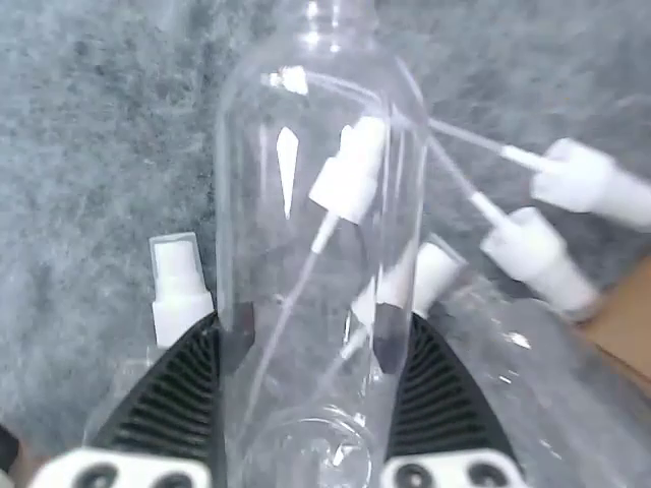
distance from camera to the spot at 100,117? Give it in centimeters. 19.9 cm.
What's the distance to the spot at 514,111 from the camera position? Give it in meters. 0.183 m from the camera.
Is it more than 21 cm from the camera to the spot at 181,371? No.
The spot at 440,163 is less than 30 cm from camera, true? Yes.
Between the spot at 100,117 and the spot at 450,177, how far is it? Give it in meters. About 0.150 m.
